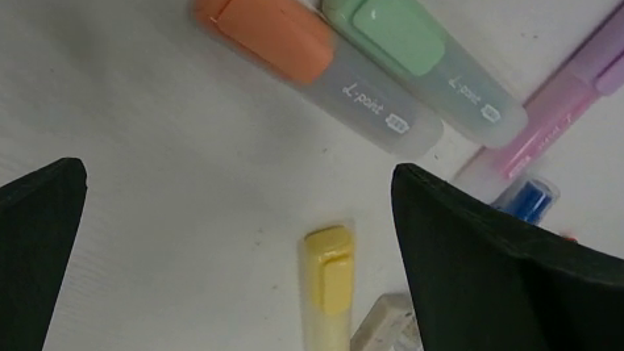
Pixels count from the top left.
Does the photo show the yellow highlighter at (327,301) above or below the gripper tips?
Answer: below
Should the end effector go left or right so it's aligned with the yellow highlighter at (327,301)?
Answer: right
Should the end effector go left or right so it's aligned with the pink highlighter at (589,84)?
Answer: right
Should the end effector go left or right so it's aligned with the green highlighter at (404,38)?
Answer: right
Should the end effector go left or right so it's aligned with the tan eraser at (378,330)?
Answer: right
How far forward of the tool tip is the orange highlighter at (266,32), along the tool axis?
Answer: 1.3 in
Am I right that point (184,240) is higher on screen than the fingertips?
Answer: no
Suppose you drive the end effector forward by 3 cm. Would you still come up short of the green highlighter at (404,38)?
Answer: yes
